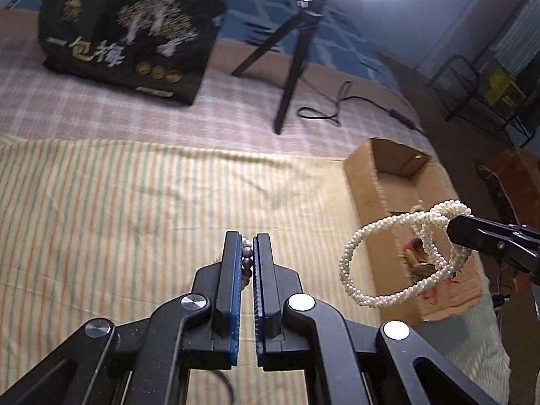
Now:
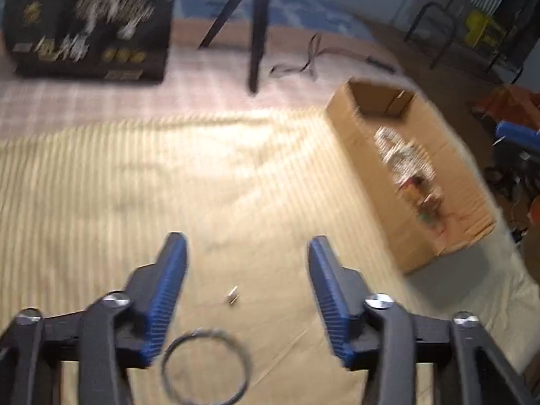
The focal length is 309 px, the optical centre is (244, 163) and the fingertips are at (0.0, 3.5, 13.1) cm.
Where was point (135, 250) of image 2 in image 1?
[144, 277]
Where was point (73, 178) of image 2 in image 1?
[91, 191]
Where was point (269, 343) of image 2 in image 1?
[255, 381]
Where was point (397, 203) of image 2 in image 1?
[394, 265]
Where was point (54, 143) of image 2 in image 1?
[76, 151]
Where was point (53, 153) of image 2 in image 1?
[73, 161]
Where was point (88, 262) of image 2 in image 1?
[96, 280]
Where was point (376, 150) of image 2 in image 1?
[384, 212]
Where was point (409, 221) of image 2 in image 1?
[402, 284]
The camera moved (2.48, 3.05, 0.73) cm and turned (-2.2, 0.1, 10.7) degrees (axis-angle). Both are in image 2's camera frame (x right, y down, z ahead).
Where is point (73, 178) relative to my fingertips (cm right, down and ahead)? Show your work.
In image 1: (91, 191)
Lens distortion: too large to triangulate
Estimated depth ≈ 27.6 cm
Right of the camera ≈ -17.2 cm
Down from the camera ≈ 1.5 cm
From the fingertips = (right, down, depth) - fingertips = (-17.2, 1.5, 27.6) - (0.0, 3.5, 13.1) = (-17.2, -2.0, 14.5) cm
Would the fingertips close on that exact spot? no
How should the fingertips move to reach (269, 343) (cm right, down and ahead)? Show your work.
In image 1: (255, 381)
Lens distortion: too large to triangulate
Estimated depth ≈ 23.1 cm
Right of the camera ≈ 2.1 cm
Down from the camera ≈ 15.4 cm
From the fingertips = (right, down, depth) - fingertips = (2.1, 15.4, 23.1) - (0.0, 3.5, 13.1) = (2.1, 11.9, 10.0) cm
Would the fingertips close on that exact spot? no
